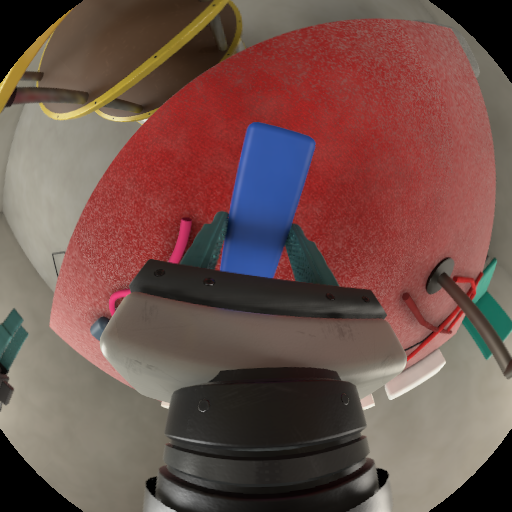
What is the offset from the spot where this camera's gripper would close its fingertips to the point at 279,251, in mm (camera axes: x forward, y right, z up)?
(-2, 22, -23)

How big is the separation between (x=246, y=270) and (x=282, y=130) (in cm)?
13.7

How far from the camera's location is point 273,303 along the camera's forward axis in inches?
2.58

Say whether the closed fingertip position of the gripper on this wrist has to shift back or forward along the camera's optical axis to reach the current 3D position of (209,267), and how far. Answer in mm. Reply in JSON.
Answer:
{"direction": "back", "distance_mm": 81}

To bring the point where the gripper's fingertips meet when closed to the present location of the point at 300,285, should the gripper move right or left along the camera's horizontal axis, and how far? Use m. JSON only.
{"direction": "right", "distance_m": 0.018}

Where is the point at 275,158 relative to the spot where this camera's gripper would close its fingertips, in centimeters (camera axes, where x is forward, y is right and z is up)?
(-4.8, 1.4, 5.1)

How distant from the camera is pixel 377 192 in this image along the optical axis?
236 millimetres

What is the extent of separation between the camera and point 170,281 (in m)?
0.064

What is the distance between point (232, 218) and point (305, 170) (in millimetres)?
77

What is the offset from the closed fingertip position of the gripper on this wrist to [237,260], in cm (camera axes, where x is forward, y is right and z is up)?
(0.2, -2.0, -3.2)

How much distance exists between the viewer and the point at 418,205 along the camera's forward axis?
24.1cm

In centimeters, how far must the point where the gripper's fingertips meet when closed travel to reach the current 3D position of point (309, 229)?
11.7

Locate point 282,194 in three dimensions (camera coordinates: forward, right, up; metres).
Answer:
(0.152, 0.023, 0.053)

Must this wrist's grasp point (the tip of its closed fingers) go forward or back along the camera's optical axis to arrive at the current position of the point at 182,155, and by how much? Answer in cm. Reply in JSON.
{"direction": "forward", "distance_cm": 2.6}

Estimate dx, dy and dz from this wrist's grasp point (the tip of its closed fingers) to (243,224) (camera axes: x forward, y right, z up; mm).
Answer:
(-18, -13, 1)

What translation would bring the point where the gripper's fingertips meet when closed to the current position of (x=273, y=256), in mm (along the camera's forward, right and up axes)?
(0, 16, -28)

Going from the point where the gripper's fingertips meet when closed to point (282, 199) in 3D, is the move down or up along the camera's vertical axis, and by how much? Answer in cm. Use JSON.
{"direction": "up", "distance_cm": 2.1}

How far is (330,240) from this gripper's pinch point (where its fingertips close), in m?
0.151

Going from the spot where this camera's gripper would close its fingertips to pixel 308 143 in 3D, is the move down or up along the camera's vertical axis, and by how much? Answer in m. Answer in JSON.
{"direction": "up", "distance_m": 0.064}

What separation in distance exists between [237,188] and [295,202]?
2.04 inches
